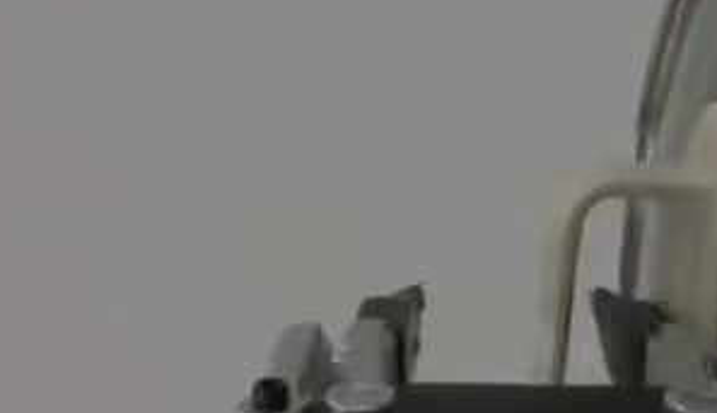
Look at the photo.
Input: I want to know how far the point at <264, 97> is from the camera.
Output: 50.1cm
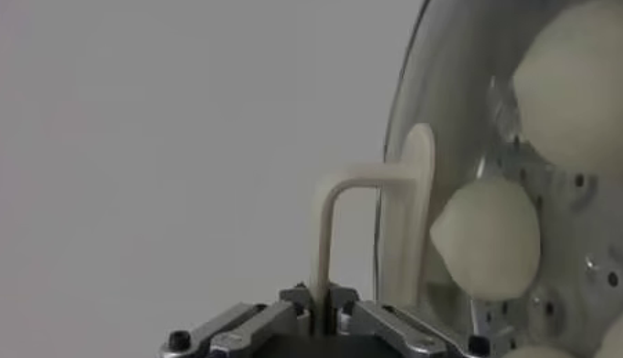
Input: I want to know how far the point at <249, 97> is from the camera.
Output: 46.8cm
